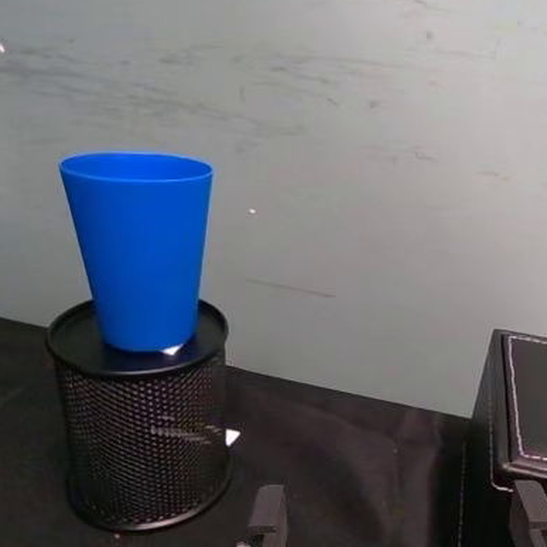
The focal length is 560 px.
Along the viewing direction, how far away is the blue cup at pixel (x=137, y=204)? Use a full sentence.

The blue cup at pixel (x=137, y=204) is at a depth of 0.219 metres.

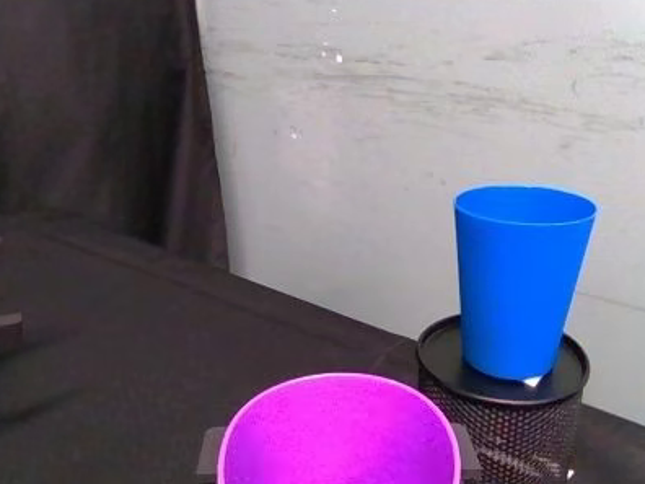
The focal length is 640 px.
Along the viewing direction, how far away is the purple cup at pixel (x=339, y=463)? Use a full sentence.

The purple cup at pixel (x=339, y=463) is at a depth of 0.172 metres.

